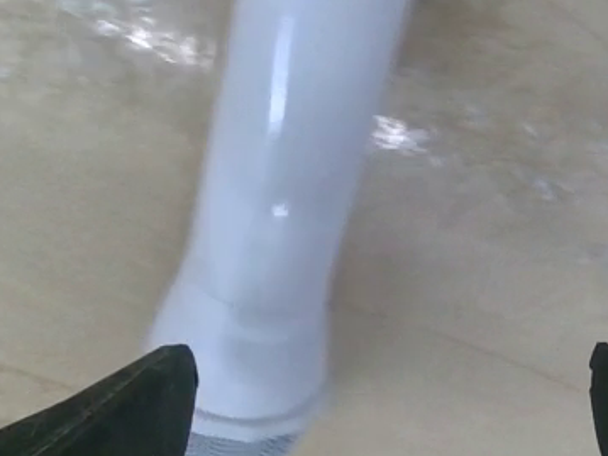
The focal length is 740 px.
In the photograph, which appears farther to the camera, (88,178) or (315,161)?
(88,178)

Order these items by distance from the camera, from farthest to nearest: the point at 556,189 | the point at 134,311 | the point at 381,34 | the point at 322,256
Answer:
the point at 134,311
the point at 556,189
the point at 322,256
the point at 381,34

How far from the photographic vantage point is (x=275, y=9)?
0.142 m

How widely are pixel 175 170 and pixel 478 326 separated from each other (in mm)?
99

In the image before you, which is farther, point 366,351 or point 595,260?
point 366,351

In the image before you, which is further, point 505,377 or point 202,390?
point 505,377

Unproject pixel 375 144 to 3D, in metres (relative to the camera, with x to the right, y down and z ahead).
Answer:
(0.018, -0.021, 0.187)

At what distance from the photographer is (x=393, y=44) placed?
145 millimetres

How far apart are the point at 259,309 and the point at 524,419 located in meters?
0.118

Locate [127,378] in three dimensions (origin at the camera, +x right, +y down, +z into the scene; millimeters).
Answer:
(-28, 24, 120)

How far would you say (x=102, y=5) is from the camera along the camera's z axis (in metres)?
0.174

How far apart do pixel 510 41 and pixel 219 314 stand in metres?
0.093

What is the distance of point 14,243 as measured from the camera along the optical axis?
21.2cm

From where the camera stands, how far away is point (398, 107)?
0.181m

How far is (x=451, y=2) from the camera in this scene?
16.7cm

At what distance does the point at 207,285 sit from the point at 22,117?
6.4 centimetres

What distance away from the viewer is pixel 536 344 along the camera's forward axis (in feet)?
0.722

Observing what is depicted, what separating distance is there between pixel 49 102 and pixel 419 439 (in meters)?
0.154

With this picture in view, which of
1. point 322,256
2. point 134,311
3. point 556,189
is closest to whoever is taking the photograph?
point 322,256

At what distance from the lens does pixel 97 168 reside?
19.7 cm

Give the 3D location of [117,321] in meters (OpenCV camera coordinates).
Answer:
(-0.054, 0.028, 0.225)

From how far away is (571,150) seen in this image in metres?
0.184

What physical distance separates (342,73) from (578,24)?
6.4 centimetres
